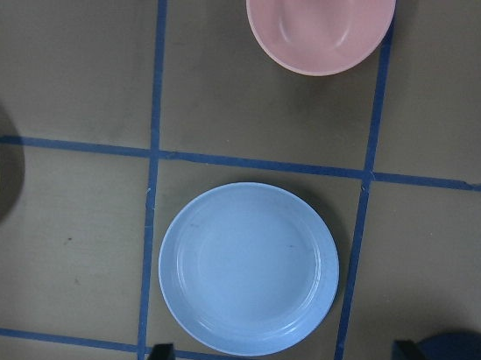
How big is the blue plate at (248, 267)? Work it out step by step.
Real span ≈ 20.1 cm
Edge pixels: (159, 269), (337, 269)
Span in the image = 337 − 159 = 178 px
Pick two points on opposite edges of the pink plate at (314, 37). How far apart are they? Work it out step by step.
Real span ≈ 11.6 cm
Edge pixels: (256, 38), (382, 38)
Span in the image = 382 − 256 = 126 px
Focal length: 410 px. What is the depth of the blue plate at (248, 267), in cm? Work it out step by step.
Depth = focal length × real span / span in the image = 410 × 20.1 / 178 = 46.3 cm
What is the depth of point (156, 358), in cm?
13.7
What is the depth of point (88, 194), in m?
0.473
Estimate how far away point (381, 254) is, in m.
0.468
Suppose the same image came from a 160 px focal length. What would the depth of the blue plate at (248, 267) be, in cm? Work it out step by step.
Depth = focal length × real span / span in the image = 160 × 20.1 / 178 = 18.1 cm
